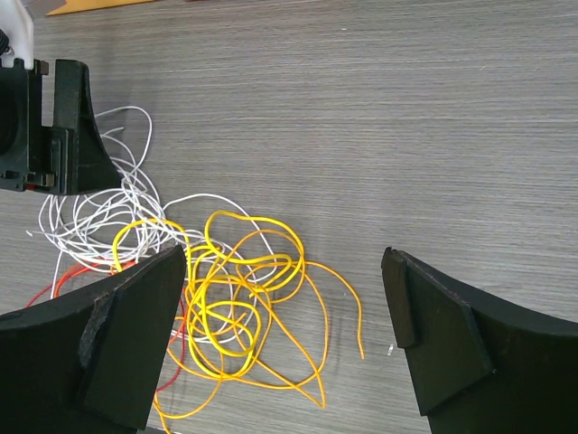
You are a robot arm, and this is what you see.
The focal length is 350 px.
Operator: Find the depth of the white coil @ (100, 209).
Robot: approximately 346 mm
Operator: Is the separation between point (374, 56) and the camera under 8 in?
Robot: no
